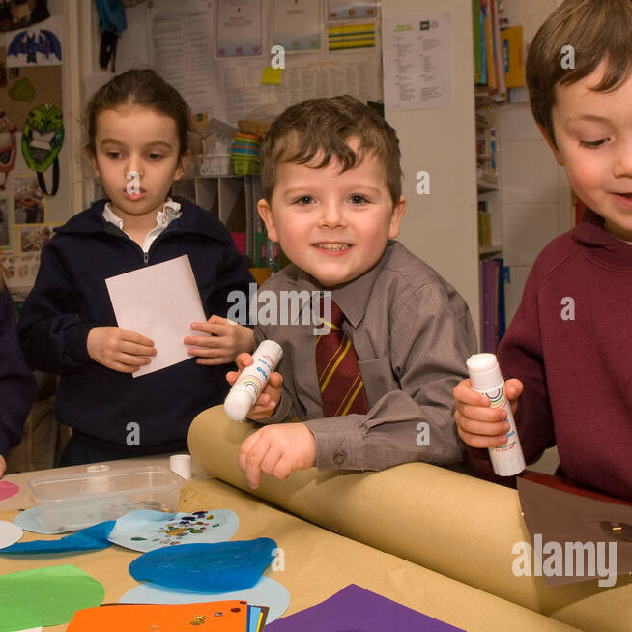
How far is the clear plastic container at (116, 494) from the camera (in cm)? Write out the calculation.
Edge pixels: (37, 508), (183, 479)
Real size ≈ 19.2 cm
Size in the image = √((183 − 37)² + (508 − 479)²) = 149 px
Focal length ≈ 880 px
Distance = focal length × real size ÷ size in the image = 880 × 19.2 ÷ 149 = 113.4 cm
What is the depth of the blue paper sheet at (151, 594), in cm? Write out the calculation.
Edge pixels: (135, 585), (289, 606)
Real size ≈ 13.9 cm
Size in the image = √((289 − 135)² + (606 − 585)²) = 155 px
Distance = focal length × real size ÷ size in the image = 880 × 13.9 ÷ 155 = 78.9 cm
